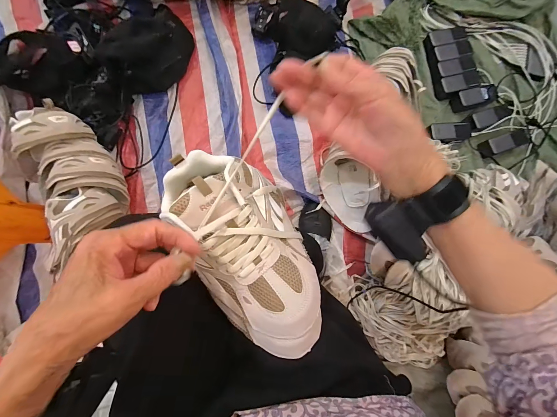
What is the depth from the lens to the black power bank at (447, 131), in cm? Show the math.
Opposite edges: (428, 131), (471, 130)
True size across the line of sight ~ 13.7 cm
Size in pixels = sqrt((471 - 428)**2 + (131 - 130)**2) = 43 px
Focal length ~ 250 px
Depth = focal length * true size / size in pixels = 250 * 13.7 / 43 = 79.7 cm
